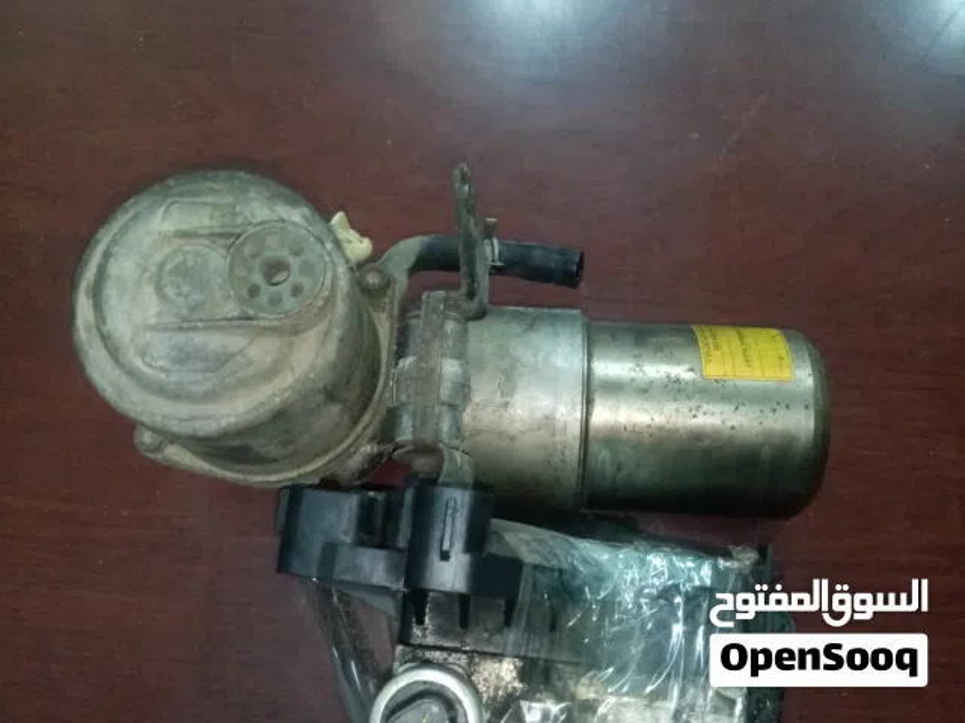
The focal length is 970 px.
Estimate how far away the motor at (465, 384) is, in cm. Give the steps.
Endpoints: (71, 299), (823, 361)
Physical size ≈ 26.3 cm
Size in the image = √((823 − 71)² + (361 − 299)²) = 755 px
Distance from the camera = focal length × physical size / size in the image = 970 × 26.3 / 755 = 33.8 cm
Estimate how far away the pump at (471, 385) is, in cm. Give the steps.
Endpoints: (76, 305), (822, 363)
Physical size ≈ 26.1 cm
Size in the image = √((822 − 76)² + (363 − 305)²) = 748 px
Distance from the camera = focal length × physical size / size in the image = 970 × 26.1 / 748 = 33.8 cm
